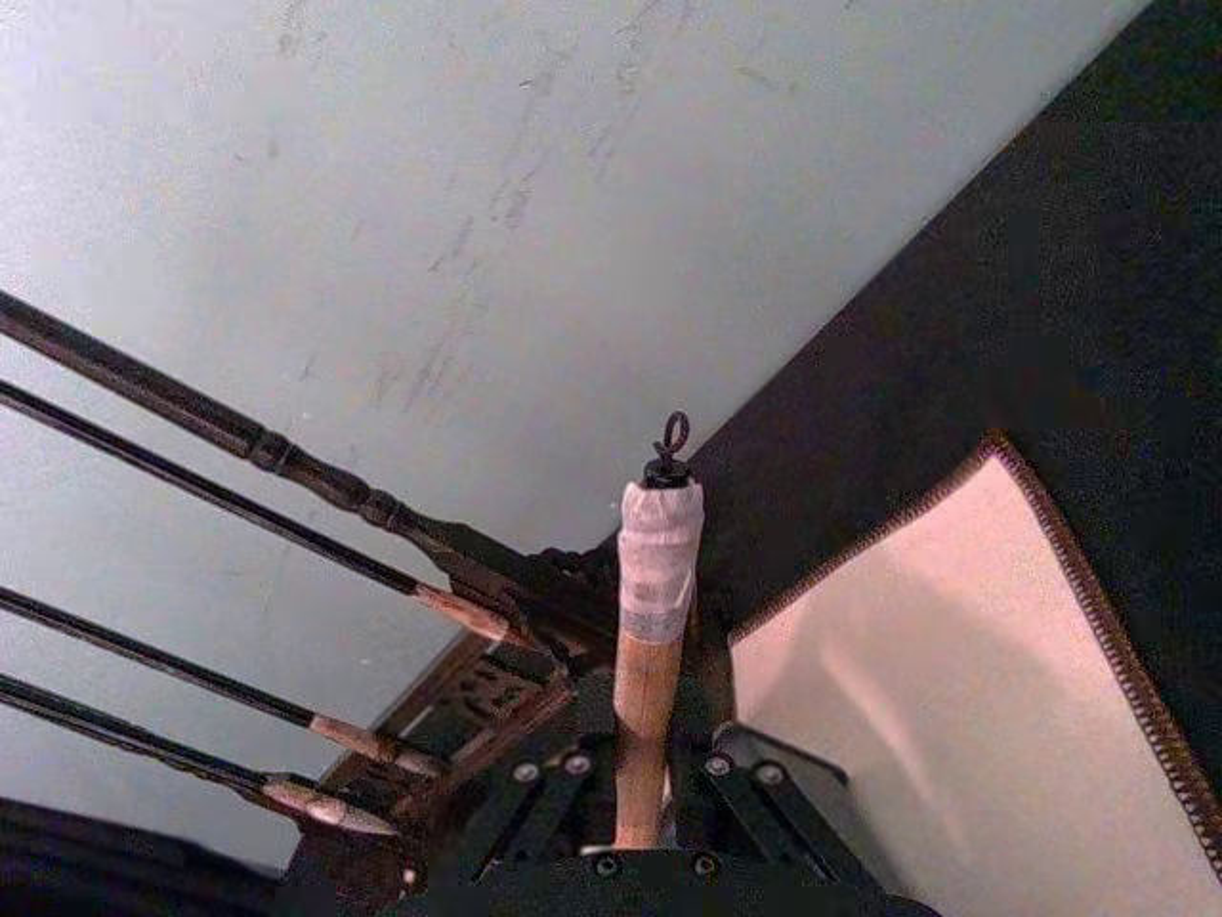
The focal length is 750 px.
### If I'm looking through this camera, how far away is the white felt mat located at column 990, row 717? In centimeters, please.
approx. 20.6 cm

